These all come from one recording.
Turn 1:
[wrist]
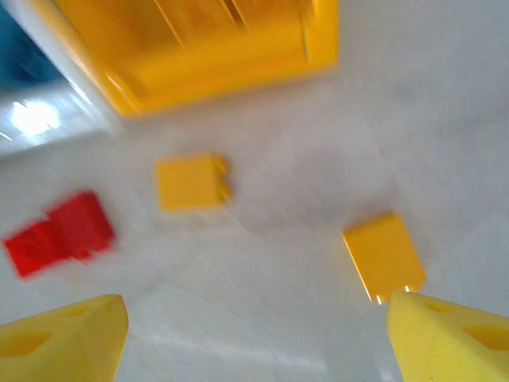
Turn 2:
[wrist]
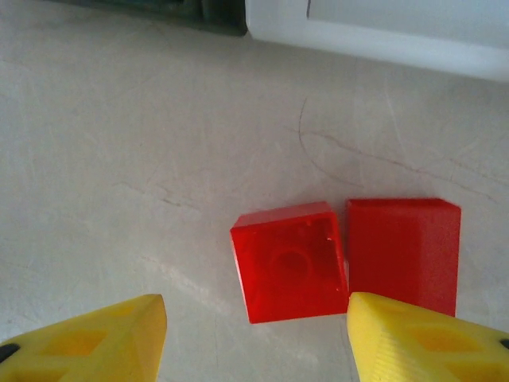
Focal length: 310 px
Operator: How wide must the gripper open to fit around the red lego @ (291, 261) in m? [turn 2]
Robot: 0.03
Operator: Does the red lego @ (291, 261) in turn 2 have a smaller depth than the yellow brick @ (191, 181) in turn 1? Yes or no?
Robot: Yes.
